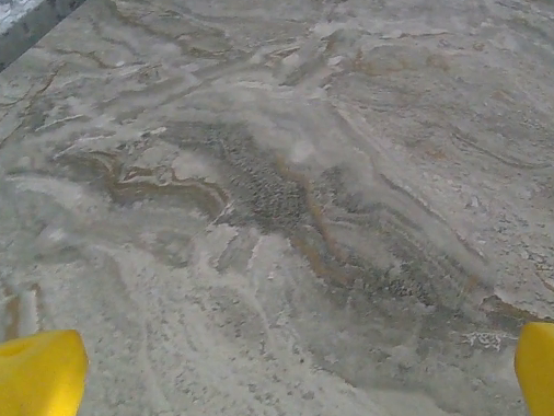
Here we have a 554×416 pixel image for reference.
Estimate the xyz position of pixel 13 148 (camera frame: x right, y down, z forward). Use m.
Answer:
(-0.129, -0.029, 0.212)

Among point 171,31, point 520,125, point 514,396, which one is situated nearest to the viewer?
point 514,396

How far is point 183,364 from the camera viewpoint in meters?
0.15

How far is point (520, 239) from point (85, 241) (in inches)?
7.24

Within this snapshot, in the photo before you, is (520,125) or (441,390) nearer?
(441,390)

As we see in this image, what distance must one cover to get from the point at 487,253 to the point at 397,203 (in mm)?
42

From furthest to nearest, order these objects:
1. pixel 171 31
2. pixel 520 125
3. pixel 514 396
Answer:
1. pixel 171 31
2. pixel 520 125
3. pixel 514 396

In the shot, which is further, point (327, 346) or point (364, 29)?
point (364, 29)

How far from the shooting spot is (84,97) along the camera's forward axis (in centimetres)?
23.3

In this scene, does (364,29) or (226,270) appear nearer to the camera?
(226,270)

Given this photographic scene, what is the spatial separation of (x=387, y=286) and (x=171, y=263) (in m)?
0.09

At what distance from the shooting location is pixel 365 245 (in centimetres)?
17.9

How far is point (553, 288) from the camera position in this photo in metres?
0.17

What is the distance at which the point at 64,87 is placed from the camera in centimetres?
23.8

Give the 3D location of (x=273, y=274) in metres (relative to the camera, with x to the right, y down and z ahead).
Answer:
(-0.001, 0.026, 0.172)

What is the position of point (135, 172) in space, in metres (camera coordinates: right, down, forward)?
(-0.066, -0.017, 0.203)

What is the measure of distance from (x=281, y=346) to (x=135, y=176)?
0.341ft

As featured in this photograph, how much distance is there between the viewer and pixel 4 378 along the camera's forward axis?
2.88 inches

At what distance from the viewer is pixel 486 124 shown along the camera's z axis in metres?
0.22

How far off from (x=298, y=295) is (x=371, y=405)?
46 mm

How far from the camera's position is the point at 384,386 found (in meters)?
0.15

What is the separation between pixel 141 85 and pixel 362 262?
0.16m

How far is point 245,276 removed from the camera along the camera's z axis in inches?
6.77
